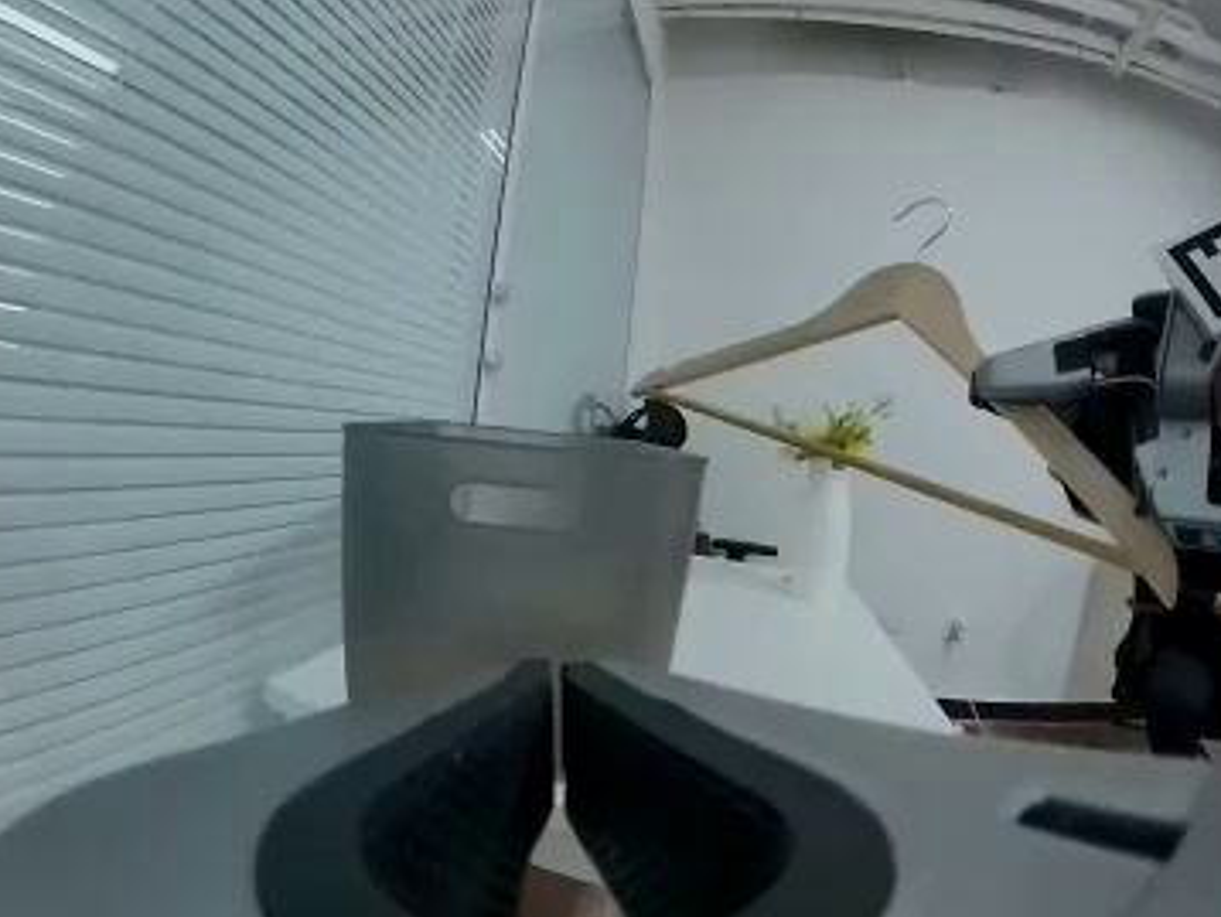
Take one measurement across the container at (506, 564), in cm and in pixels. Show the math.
True size ≈ 23.3 cm
Opposite edges: (342, 560), (690, 560)
Apparent size = 690 - 342 = 348 px
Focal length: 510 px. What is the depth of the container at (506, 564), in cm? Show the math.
Distance from the camera = focal length · true size / apparent size = 510 · 23.3 / 348 = 34.1 cm
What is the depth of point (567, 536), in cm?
31.5
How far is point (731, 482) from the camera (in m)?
1.901
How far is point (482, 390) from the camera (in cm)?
75.9
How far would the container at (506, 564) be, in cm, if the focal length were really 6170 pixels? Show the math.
Distance from the camera = focal length · true size / apparent size = 6170 · 23.3 / 348 = 413.1 cm
